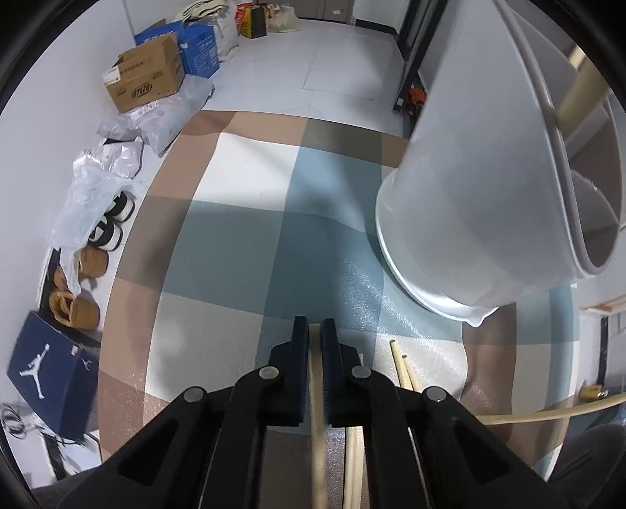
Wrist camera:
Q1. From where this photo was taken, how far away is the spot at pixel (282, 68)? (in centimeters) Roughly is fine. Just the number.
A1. 87

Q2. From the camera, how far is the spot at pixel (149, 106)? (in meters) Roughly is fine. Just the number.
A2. 0.57

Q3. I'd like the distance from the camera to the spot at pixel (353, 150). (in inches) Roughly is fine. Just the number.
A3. 7

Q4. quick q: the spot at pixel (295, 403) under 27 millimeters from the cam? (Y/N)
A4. N

